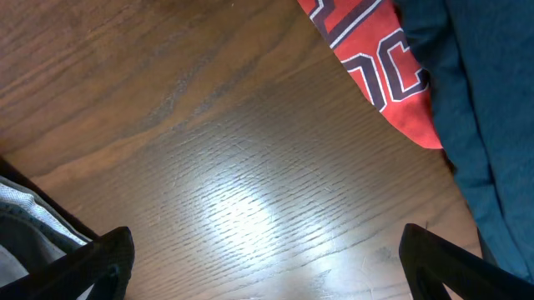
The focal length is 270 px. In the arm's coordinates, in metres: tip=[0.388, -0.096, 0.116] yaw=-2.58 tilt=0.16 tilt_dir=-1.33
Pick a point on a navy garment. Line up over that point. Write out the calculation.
Navy garment: pixel (470, 37)
Going straight down, the gripper lands at: (257, 148)
Gap right in the picture ≈ 0.123 m
Gap up in the picture ≈ 0.080 m
Picture right, in the arm's axes = (cos(yaw), sin(yaw)) = (cos(-2.58), sin(-2.58)) = (-0.846, -0.533)
Picture up, in the arm's axes = (-sin(yaw), cos(yaw)) = (0.533, -0.846)
Move = gap right * picture right + gap up * picture up = 0.123 * (-0.846, -0.533) + 0.080 * (0.533, -0.846) = (-0.061, -0.133) m
Target = tip + move = (0.388, -0.096) + (-0.061, -0.133) = (0.327, -0.229) m
Length of the move = sqrt((-0.061)^2 + (-0.133)^2) = 0.146 m
Already lined up (within 0.02 m)? 0.146 >= 0.02, so no
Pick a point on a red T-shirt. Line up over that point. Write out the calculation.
Red T-shirt: pixel (356, 23)
Going straight down, the gripper lands at: (257, 148)
Gap right in the picture ≈ 0.066 m
Gap up in the picture ≈ 0.091 m
Picture right, in the arm's axes = (cos(yaw), sin(yaw)) = (cos(-2.58), sin(-2.58)) = (-0.846, -0.533)
Picture up, in the arm's axes = (-sin(yaw), cos(yaw)) = (0.533, -0.846)
Move = gap right * picture right + gap up * picture up = 0.066 * (-0.846, -0.533) + 0.091 * (0.533, -0.846) = (-0.007, -0.112) m
Target = tip + move = (0.388, -0.096) + (-0.007, -0.112) = (0.381, -0.208) m
Length of the move = sqrt((-0.007)^2 + (-0.112)^2) = 0.112 m
Already lined up (within 0.02 m)? 0.112 >= 0.02, so no
